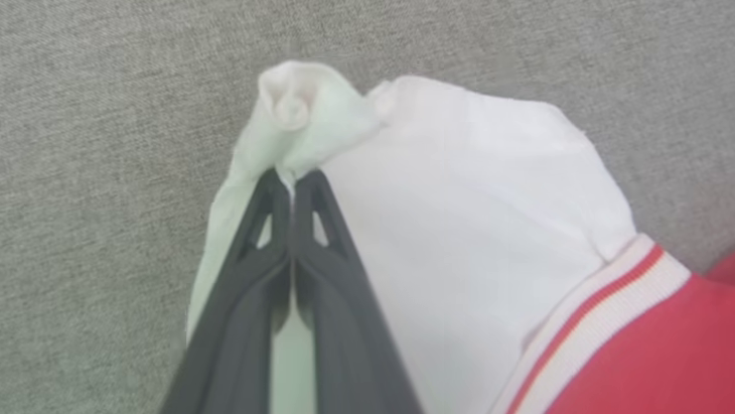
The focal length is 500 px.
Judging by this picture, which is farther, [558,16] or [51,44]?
[558,16]

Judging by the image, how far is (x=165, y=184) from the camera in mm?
144

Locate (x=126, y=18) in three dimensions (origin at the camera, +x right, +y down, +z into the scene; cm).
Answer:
(-7.9, -6.1, 14.8)

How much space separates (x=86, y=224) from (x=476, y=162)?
11.8 centimetres

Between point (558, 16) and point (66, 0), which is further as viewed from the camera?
point (558, 16)

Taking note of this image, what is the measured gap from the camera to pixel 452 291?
0.15m

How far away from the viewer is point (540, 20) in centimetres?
17.6

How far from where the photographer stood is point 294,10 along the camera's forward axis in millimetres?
159

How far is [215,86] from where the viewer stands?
0.494 ft

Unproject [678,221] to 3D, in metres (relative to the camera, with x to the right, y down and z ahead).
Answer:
(0.104, 0.004, 0.178)

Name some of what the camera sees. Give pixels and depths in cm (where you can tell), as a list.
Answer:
- ribbed white band (576, 324)
- white sleeve (475, 201): 15.5 cm

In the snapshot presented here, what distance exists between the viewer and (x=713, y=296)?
17.4 centimetres

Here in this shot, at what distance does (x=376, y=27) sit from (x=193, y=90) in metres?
0.07

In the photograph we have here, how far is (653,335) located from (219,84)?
157 millimetres

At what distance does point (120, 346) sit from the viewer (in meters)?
0.14

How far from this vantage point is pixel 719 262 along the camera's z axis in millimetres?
180

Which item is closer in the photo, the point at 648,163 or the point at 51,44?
the point at 51,44

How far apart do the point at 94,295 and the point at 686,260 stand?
188mm
